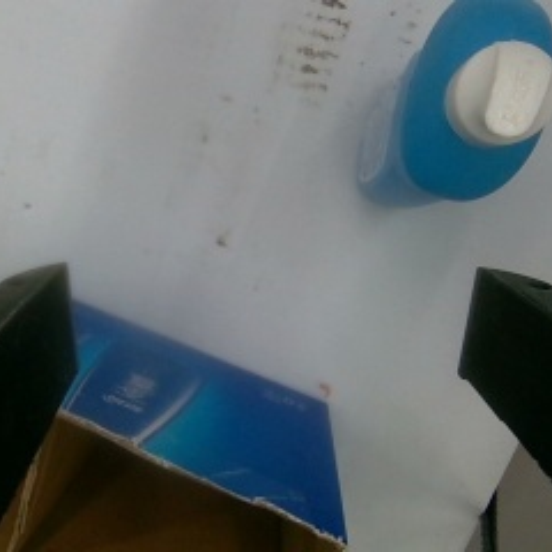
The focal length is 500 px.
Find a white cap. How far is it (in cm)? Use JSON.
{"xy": [504, 86], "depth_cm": 15.6}
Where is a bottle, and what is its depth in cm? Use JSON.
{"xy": [454, 129], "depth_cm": 17.5}
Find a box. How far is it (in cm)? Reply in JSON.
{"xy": [187, 465], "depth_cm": 23.2}
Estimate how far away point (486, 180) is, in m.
0.186
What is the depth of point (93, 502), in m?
0.332
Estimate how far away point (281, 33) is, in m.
0.345
